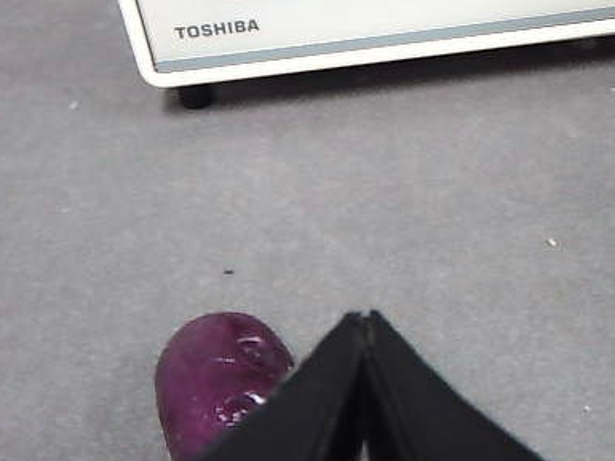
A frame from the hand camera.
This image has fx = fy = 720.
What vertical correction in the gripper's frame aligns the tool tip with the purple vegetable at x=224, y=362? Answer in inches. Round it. Move 2 in down.
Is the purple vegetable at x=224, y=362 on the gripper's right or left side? My answer: left.
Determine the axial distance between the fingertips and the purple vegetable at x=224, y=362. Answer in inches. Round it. Around 3 in forward.
